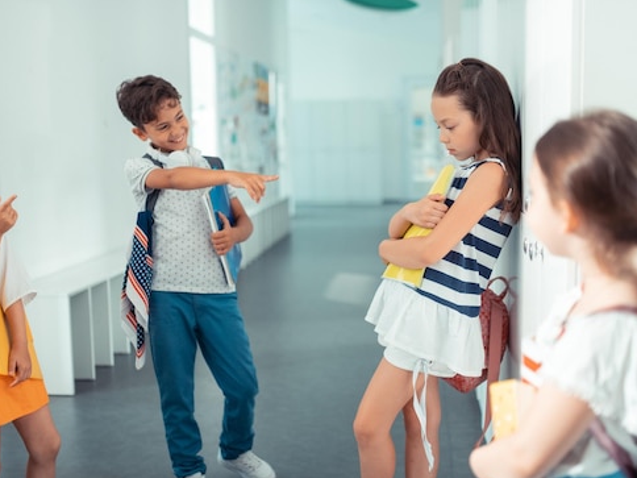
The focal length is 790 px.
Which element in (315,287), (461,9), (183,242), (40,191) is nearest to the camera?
(183,242)

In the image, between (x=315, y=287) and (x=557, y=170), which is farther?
(x=315, y=287)

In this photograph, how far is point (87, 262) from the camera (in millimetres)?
4939

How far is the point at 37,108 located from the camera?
434 cm

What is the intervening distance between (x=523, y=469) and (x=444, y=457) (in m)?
2.08

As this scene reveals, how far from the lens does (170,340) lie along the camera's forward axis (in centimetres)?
255

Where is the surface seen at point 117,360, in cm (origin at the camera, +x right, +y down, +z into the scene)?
(-117, 71, 460)

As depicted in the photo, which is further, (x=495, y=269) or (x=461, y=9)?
(x=461, y=9)

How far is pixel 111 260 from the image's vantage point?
5.04 metres

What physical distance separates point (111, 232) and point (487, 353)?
379 centimetres

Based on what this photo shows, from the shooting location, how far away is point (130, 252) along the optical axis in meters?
2.56

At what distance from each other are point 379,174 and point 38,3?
12.0m

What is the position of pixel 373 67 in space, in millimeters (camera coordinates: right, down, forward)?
(1146, -3590, 16475)

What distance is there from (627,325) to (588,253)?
123mm

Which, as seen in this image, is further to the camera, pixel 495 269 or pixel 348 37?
pixel 348 37

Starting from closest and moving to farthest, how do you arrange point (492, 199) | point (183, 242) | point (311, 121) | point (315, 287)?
1. point (492, 199)
2. point (183, 242)
3. point (315, 287)
4. point (311, 121)

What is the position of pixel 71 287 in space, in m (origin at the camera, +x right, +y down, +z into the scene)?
(-1.26, 0.25, 4.03)

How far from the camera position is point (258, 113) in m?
9.14

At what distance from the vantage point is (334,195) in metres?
16.3

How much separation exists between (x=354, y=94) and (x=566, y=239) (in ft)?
51.8

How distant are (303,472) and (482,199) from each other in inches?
59.3

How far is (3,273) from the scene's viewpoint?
2111 millimetres

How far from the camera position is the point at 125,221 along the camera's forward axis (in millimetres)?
5596
